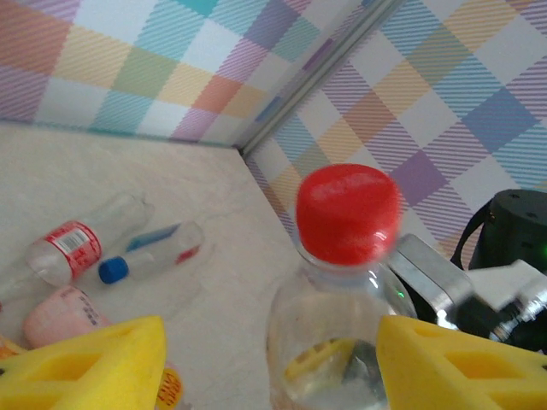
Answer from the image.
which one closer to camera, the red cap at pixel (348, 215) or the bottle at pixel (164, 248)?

red cap

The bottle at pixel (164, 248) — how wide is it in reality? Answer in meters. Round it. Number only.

0.06

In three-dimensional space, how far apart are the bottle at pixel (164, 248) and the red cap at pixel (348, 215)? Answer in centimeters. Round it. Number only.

42

